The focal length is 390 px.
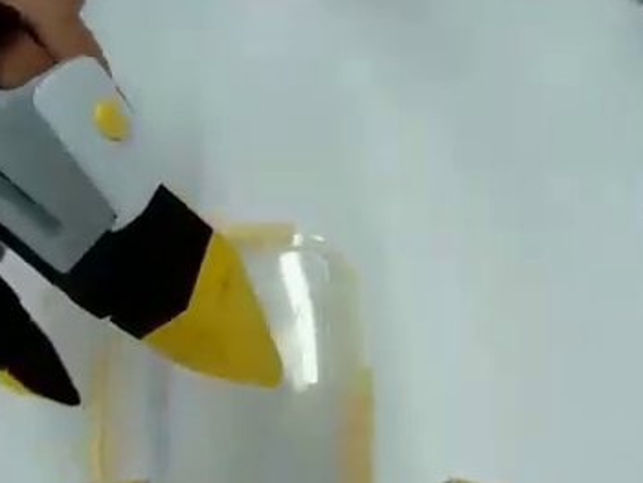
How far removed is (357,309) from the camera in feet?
0.73

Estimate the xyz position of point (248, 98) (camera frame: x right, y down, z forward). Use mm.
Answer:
(-55, -115, 289)

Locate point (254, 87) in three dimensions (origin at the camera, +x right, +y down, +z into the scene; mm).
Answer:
(-52, -126, 295)

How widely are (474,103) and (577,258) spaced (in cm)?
14.8

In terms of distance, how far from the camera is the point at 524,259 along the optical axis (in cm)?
24.0

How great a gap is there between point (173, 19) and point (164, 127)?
0.550ft

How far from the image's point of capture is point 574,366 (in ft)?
0.69

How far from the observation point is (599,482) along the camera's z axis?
0.18 metres

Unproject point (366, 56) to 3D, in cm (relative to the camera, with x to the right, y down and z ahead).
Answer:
(4.1, -16.5, 31.4)

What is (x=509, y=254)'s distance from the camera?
0.24 meters

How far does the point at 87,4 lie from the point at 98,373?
0.48 m

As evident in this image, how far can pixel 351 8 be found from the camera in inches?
13.72

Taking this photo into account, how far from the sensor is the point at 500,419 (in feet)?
0.65

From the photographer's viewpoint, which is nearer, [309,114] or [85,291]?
[85,291]

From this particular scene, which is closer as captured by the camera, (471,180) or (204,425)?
(204,425)

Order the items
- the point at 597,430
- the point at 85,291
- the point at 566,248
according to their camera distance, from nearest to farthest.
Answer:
the point at 85,291 → the point at 597,430 → the point at 566,248

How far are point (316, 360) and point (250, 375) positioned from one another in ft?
0.44

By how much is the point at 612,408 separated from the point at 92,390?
1.155 ft

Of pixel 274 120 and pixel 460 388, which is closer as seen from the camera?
pixel 460 388

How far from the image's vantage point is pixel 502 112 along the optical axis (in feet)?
0.96

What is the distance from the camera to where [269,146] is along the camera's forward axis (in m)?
0.27

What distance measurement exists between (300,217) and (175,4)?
0.32 metres

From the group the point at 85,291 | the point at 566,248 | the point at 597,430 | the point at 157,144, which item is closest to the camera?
the point at 85,291
